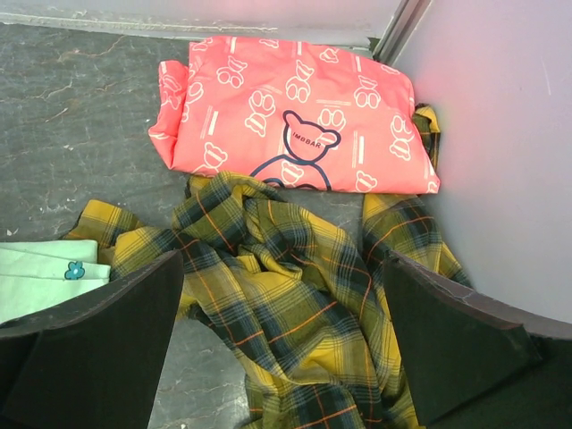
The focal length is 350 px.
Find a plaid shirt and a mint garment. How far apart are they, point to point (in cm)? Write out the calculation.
Plaid shirt: pixel (279, 281), depth ≈ 38.4 cm
Mint garment: pixel (45, 274), depth ≈ 38.8 cm
Difference across the image ≈ 26.3 cm
Depth difference = 38.8 - 38.4 = 0.4 cm
Straight-line distance = sqrt(difference across the image^2 + depth difference^2) = sqrt(26.3^2 + 0.4^2) = 26.3 cm
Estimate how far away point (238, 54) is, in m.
0.525
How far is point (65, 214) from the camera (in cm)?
42.9
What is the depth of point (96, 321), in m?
0.081
